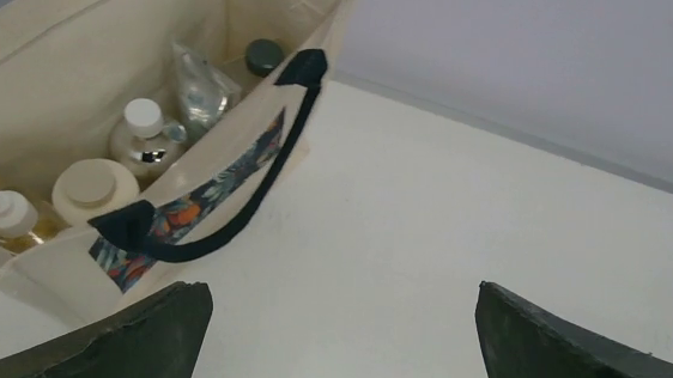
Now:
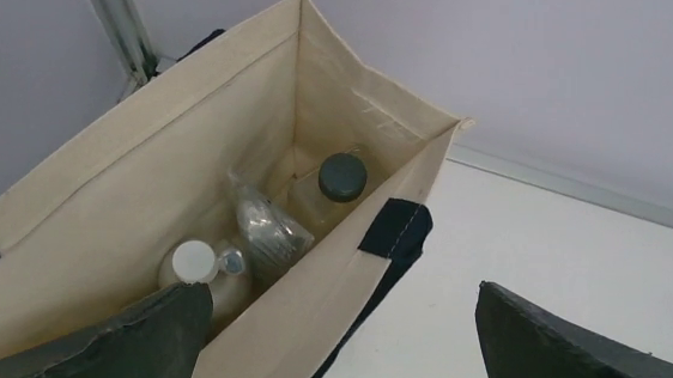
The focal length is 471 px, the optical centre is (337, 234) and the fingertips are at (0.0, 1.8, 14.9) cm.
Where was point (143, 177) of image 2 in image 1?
[103, 32]
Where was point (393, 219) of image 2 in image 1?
[300, 61]
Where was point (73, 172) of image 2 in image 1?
[48, 11]
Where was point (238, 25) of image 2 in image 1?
out of view
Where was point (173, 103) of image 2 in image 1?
out of view
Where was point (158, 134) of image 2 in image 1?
out of view
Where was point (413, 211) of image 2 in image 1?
[313, 53]
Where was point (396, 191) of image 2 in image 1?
[302, 48]
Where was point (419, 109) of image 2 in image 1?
out of view
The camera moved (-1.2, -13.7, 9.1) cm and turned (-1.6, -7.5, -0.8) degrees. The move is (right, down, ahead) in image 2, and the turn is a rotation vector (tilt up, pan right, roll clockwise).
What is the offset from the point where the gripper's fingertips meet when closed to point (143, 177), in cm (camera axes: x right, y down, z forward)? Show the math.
Match in image 1: (103, 32)
Lens distortion: small
Without the rotation = (103, 32) rotated by (1.6, 7.5, 0.8) degrees = (176, 25)
Parallax in y = 25 - 177 = -152 px
Pixels from centre = 25 - 234 = -209 px
Depth = (focal length · move down - pixels from centre · move ahead) / parallax = (471 · (-13.7) - (-209) · 9.1) / (-152) = (-6452.7 - (-1901.9)) / (-152) = -4550.8 / (-152) = 29.9 cm
Right of the camera = (x - centre x) · depth / focal length = (143 - 337) · 29.9 / 471 = -12.3 cm
Down from the camera = (y - centre y) · depth / focal length = (177 - 234) · 29.9 / 471 = -3.6 cm
From the fingertips = (right, down, depth) - fingertips = (-12.3, -3.6, 29.9) - (0.0, 1.8, 14.9) = (-12.3, -5.4, 15.0) cm
Between the fingers? no
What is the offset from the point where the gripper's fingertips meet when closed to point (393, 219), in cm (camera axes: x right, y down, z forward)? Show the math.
Match in image 1: (300, 61)
Lens distortion: small
Without the rotation = (300, 61) rotated by (1.6, 7.5, 0.8) degrees = (364, 46)
Parallax in y = 46 - 219 = -173 px
Pixels from centre = 46 - 234 = -188 px
Depth = (focal length · move down - pixels from centre · move ahead) / parallax = (471 · (-13.7) - (-188) · 9.1) / (-173) = (-6452.7 - (-1710.8)) / (-173) = -4741.9 / (-173) = 27.4 cm
Right of the camera = (x - centre x) · depth / focal length = (393 - 337) · 27.4 / 471 = 3.3 cm
Down from the camera = (y - centre y) · depth / focal length = (219 - 234) · 27.4 / 471 = -0.9 cm
From the fingertips = (right, down, depth) - fingertips = (3.3, -0.9, 27.4) - (0.0, 1.8, 14.9) = (3.3, -2.7, 12.5) cm
Between the fingers? no
